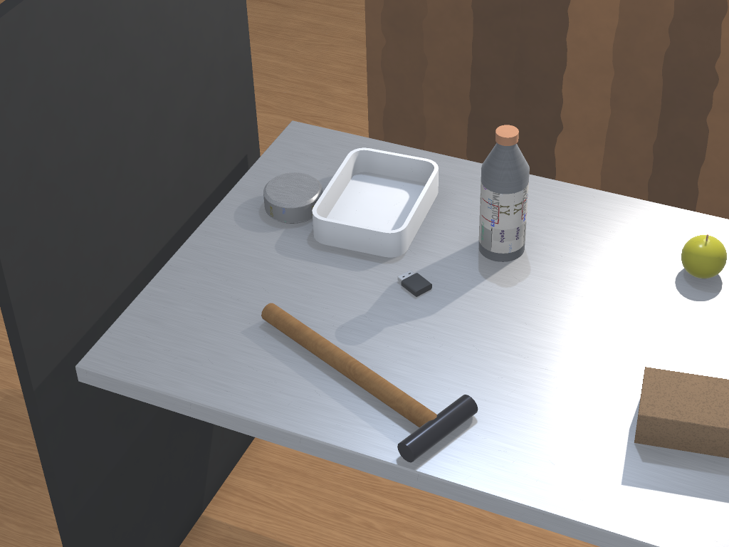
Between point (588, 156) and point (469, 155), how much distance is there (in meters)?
0.224

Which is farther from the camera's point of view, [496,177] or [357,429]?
[496,177]

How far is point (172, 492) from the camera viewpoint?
222.2 cm

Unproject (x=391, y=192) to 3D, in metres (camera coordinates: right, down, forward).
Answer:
(0.040, -0.118, 1.965)

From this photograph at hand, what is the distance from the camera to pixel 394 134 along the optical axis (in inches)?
96.92

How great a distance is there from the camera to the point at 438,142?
2.431 m

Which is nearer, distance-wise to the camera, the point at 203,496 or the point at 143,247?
the point at 143,247

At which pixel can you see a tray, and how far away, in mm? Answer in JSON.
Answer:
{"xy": [376, 202], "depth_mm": 1947}

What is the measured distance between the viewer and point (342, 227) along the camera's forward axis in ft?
6.061

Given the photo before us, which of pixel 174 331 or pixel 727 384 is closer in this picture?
pixel 727 384

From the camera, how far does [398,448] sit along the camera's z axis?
5.111ft

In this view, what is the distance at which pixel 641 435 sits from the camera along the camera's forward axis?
1559mm

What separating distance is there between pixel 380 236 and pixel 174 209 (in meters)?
0.345

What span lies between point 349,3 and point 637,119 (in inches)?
67.81

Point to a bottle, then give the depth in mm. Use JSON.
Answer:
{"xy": [503, 199], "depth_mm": 1771}

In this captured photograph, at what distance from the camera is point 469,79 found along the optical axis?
232.1 cm

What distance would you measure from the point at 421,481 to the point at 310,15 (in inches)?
94.82

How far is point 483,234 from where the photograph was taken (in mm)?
1828

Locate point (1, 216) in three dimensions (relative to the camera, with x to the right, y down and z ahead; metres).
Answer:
(-0.433, -0.067, 1.596)
